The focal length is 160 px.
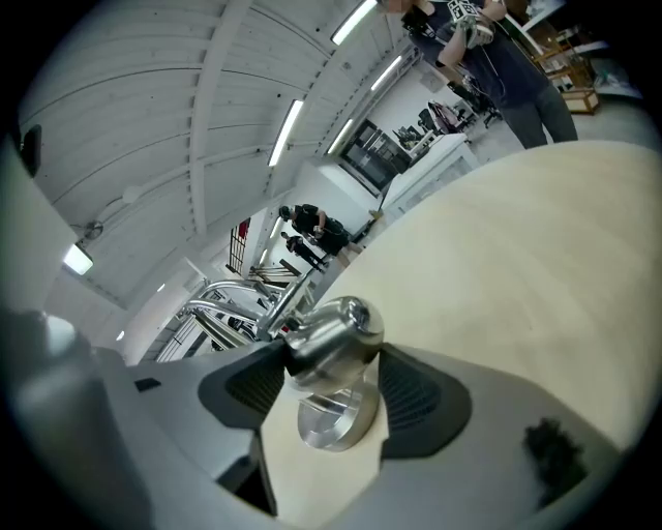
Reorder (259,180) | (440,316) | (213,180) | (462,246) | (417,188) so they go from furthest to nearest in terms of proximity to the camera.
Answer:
(259,180) > (213,180) > (417,188) > (462,246) > (440,316)

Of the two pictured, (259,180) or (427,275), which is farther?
(259,180)

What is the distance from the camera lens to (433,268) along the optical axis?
24.4 cm

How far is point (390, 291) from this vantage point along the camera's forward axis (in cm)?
31.2

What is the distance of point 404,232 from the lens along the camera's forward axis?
0.455m

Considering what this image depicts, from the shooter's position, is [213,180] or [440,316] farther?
[213,180]

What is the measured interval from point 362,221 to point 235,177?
344.9 centimetres

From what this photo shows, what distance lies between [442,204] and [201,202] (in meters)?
2.911

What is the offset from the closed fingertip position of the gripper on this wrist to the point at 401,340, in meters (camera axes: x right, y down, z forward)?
(0.104, 0.052, 0.093)

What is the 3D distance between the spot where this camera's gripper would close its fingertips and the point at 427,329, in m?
0.150

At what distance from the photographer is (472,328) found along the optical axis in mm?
126

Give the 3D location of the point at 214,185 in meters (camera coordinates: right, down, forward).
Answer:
(-2.039, -1.381, 2.109)

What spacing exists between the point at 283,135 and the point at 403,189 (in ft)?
7.848

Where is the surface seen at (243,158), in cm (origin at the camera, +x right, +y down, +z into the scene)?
(-161.8, -193.2, 224.1)

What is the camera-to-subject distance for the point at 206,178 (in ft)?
6.003

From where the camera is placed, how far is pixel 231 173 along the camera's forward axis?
2.252 m

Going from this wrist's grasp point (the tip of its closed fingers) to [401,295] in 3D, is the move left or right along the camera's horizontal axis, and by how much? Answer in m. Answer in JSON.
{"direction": "right", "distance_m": 0.133}

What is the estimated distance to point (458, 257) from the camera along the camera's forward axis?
8.16 inches

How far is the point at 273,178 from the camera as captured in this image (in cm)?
352.3

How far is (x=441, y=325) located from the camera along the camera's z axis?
163 mm

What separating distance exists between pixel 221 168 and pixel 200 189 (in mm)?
582

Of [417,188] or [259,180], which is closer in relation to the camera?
[417,188]

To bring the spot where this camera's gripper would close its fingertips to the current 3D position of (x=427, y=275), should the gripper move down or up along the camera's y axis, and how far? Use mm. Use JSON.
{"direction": "up", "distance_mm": 37}

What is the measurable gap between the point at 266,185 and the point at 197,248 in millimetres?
2323

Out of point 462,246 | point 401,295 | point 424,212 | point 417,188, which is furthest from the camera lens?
point 417,188

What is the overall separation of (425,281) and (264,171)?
4003 mm

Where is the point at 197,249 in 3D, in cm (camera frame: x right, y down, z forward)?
(-260.3, -31.2, 240.1)
